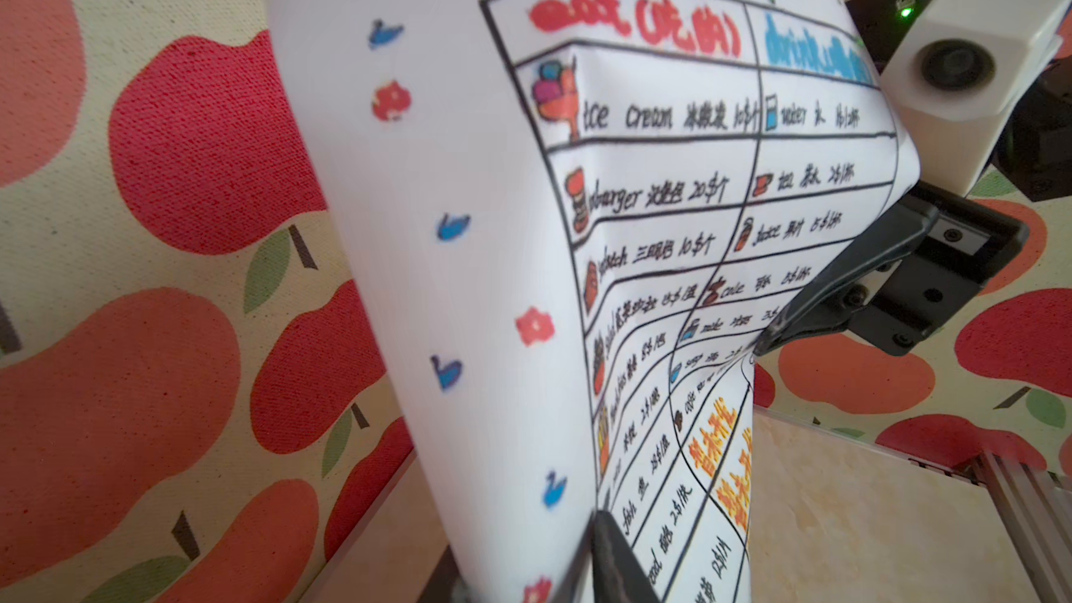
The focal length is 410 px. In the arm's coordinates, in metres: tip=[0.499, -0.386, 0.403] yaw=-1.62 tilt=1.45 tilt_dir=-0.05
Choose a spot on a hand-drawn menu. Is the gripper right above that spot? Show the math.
Hand-drawn menu: at (596, 254)
Spot straight below the gripper: (539, 530)
Gap right in the image ≈ 0.010 m
Gap up in the image ≈ 0.020 m
Image right, in the arm's axes = (cos(yaw), sin(yaw)) = (cos(-1.62), sin(-1.62)) = (-0.049, -0.999)
Image up, in the arm's axes = (-sin(yaw), cos(yaw)) = (0.999, -0.049)
Move = gap right × image right + gap up × image up = 0.010 × (-0.049, -0.999) + 0.020 × (0.999, -0.049) = (0.019, -0.011) m
Target = tip + move = (0.499, -0.386) + (0.019, -0.011) = (0.518, -0.397) m
Length of the move = √(0.019² + (-0.011)²) = 0.022 m
Lined up (within 0.02 m)? 0.022 ≥ 0.02, so no
